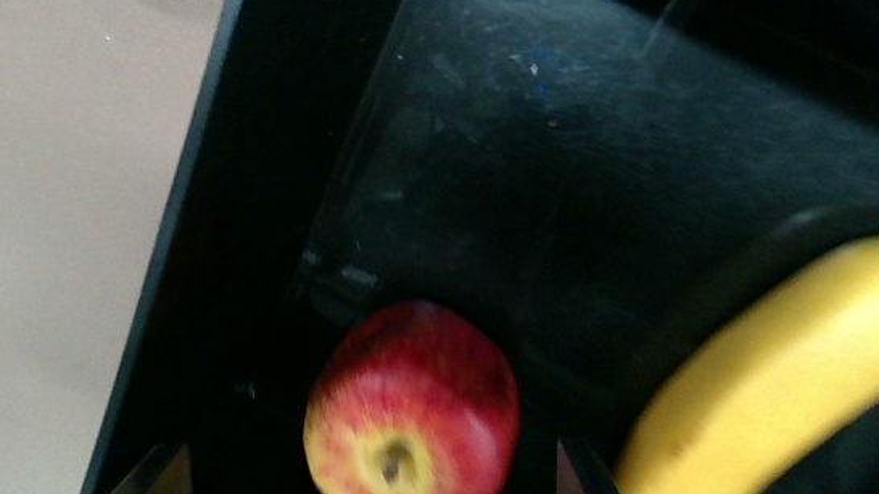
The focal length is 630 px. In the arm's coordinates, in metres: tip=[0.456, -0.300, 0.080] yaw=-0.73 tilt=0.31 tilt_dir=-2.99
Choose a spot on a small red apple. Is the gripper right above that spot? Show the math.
Small red apple: at (414, 401)
Where the gripper would land: (399, 399)
Offset right in the image: about 0.005 m
Offset up in the image: about -0.001 m
Image right, in the arm's axes = (cos(yaw), sin(yaw)) = (cos(-0.73), sin(-0.73)) = (0.745, -0.667)
Image up, in the arm's axes = (-sin(yaw), cos(yaw)) = (0.667, 0.745)
Move = offset right * image right + offset up * image up = 0.005 * (0.745, -0.667) + (-0.001) * (0.667, 0.745) = (0.003, -0.004) m
Goal = tip + move = (0.456, -0.300) + (0.003, -0.004) = (0.459, -0.304) m
Length of the move = sqrt(0.003^2 + (-0.004)^2) = 0.005 m
Lined up (within 0.02 m)? 0.005 < 0.02, so yes
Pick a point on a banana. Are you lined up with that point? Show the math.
Banana: at (836, 340)
Where the gripper would land: (399, 399)
Offset right in the image: about 0.129 m
Offset up in the image: about 0.015 m
Image right, in the arm's axes = (cos(yaw), sin(yaw)) = (cos(-0.73), sin(-0.73)) = (0.745, -0.667)
Image up, in the arm's axes = (-sin(yaw), cos(yaw)) = (0.667, 0.745)
Move = offset right * image right + offset up * image up = 0.129 * (0.745, -0.667) + 0.015 * (0.667, 0.745) = (0.106, -0.075) m
Goal = tip + move = (0.456, -0.300) + (0.106, -0.075) = (0.562, -0.375) m
Length of the move = sqrt(0.106^2 + (-0.075)^2) = 0.130 m
Lined up (within 0.02 m)? 0.130 >= 0.02, so no
